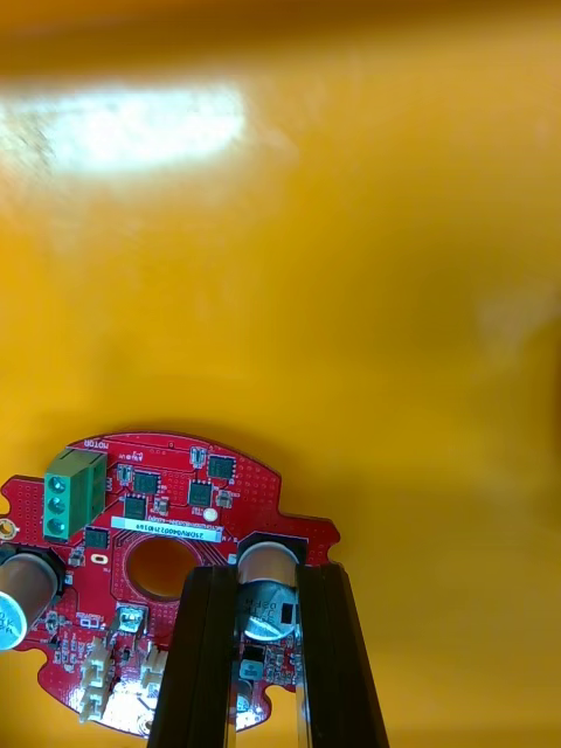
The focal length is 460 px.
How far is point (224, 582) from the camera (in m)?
0.097
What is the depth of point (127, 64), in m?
0.095
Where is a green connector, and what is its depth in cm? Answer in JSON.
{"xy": [75, 489], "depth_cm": 10.6}
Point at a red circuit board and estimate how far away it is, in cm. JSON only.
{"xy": [94, 586], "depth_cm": 12.1}
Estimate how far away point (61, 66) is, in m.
0.095
